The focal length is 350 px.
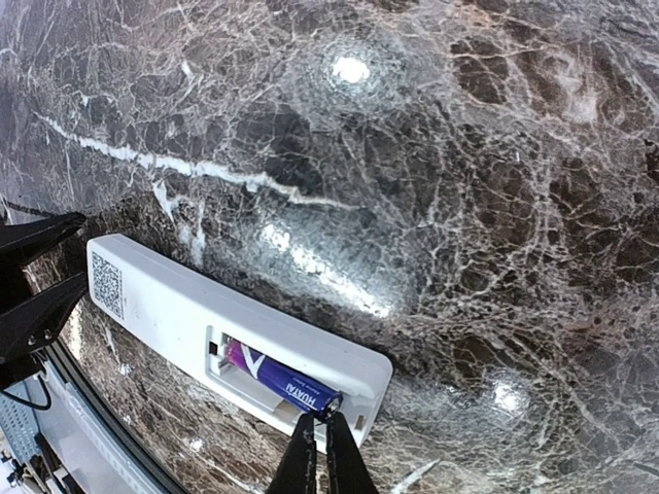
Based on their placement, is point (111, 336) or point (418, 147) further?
point (111, 336)

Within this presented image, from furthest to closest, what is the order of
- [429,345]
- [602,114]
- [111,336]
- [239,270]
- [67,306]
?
1. [111,336]
2. [67,306]
3. [239,270]
4. [429,345]
5. [602,114]

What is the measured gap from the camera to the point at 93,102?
0.16 metres

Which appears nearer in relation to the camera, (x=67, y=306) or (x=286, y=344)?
(x=286, y=344)

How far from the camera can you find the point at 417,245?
0.10 metres

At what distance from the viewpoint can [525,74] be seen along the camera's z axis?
0.239 ft

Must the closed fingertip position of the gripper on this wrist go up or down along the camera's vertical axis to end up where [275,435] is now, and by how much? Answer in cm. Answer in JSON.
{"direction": "down", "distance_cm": 3.3}

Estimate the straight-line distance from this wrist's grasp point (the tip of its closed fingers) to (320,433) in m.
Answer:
0.01

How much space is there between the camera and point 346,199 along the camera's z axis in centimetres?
10.4

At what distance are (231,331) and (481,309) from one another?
0.08 metres

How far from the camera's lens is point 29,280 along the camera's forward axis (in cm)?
27.8

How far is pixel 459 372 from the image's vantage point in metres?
0.10

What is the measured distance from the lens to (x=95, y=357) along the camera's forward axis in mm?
223

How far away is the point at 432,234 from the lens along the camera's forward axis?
0.09 metres

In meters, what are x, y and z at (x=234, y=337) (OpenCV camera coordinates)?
(-0.028, 0.029, 0.110)

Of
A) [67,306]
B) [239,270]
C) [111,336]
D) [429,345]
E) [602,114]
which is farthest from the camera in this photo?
[111,336]

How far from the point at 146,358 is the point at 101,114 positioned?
14.0 centimetres

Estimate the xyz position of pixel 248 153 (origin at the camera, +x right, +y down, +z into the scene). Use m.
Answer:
(-0.024, -0.032, 0.117)

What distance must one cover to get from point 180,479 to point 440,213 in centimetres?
25.4

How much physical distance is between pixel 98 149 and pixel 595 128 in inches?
8.49

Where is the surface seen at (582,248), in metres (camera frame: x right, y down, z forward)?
(0.069, 0.000, 0.076)

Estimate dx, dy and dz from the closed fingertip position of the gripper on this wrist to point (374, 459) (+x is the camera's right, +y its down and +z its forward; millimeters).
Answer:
(21, 32, 28)

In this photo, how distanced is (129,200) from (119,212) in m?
0.01

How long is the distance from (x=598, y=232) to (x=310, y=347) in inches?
3.51

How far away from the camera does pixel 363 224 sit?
0.10 metres

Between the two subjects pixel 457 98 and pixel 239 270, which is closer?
pixel 457 98

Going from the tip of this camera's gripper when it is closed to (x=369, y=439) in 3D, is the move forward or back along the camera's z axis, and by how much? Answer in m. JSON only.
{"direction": "forward", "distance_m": 0.027}
